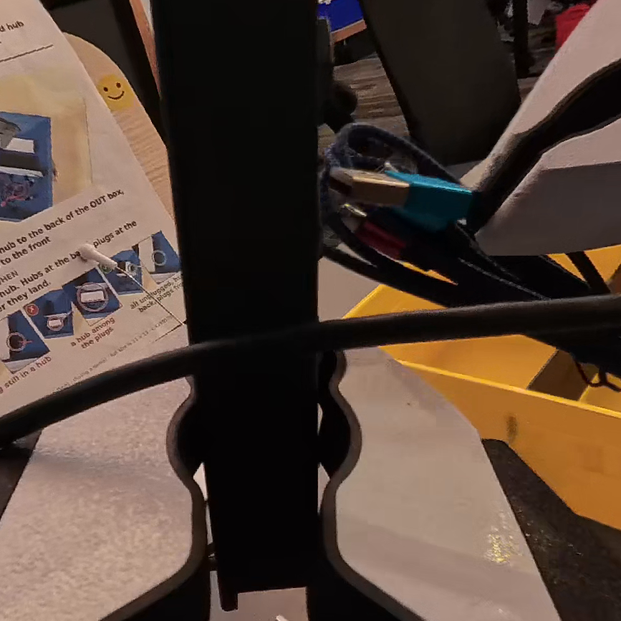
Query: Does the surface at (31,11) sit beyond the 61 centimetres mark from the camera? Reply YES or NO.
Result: NO
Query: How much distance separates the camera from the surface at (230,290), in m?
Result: 0.09 metres
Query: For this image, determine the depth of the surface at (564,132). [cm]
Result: 13 centimetres
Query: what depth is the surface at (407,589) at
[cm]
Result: 7 centimetres
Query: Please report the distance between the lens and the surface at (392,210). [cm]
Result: 14 centimetres
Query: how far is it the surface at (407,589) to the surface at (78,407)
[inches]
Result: 2 inches
